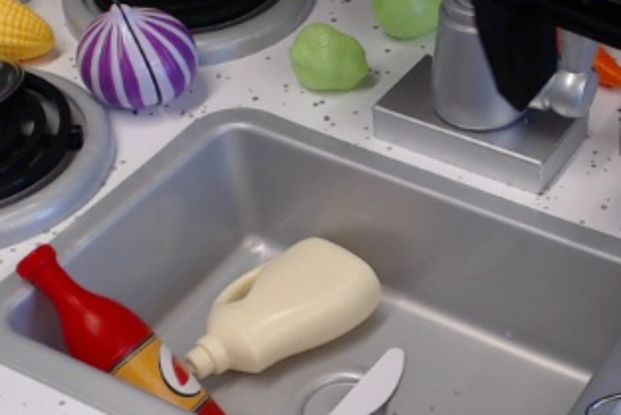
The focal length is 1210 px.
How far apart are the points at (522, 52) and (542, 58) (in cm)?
1.7
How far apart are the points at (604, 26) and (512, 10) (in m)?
0.032
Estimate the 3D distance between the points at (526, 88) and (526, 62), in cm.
1.2
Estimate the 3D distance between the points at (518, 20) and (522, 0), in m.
0.008
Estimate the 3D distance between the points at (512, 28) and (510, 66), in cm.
1.5
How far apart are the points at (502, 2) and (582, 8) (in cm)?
2.7
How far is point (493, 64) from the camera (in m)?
0.427
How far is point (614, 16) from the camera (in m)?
0.392
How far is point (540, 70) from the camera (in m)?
0.444
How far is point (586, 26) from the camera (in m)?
0.398
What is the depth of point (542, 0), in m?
0.402
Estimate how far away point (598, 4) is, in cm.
39.6
